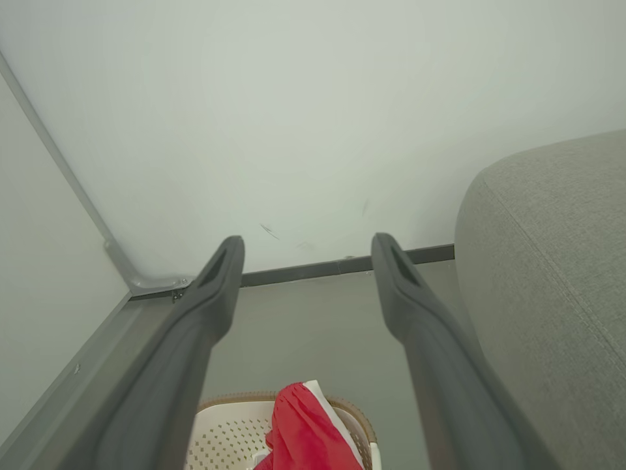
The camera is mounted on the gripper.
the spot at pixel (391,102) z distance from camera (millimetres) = 676
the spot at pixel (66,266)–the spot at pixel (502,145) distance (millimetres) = 1060
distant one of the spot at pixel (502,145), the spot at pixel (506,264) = spot at pixel (502,145)
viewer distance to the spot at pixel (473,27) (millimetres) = 598
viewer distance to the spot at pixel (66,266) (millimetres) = 782
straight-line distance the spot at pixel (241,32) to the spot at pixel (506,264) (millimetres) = 622
